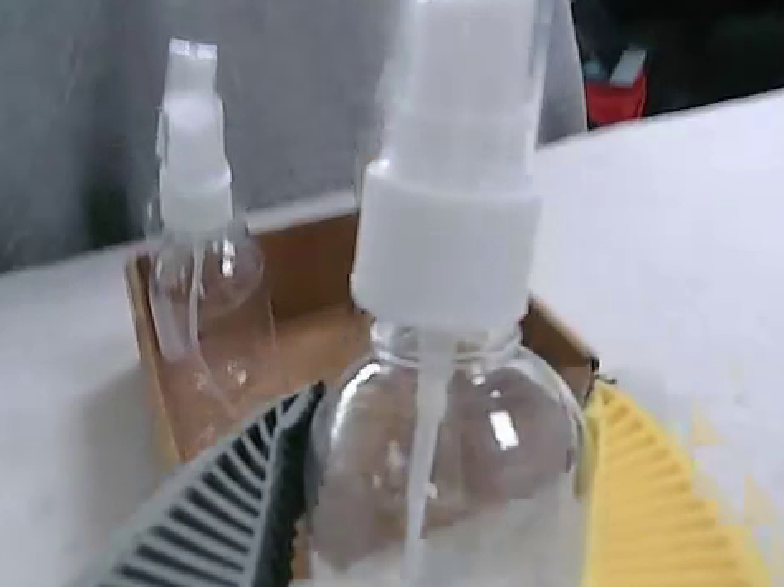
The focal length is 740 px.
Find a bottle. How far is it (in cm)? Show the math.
Pixel: (210, 301)
Endpoints: (153, 251), (249, 235)
Span in the image = √((249 − 153)² + (251 − 235)²) = 97 px
Real span ≈ 3.6 cm
Depth = focal length × real span ÷ span in the image = 740 × 3.6 ÷ 97 = 27.5 cm
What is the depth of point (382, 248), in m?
0.097
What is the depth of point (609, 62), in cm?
152.6
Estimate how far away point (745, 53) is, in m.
1.718
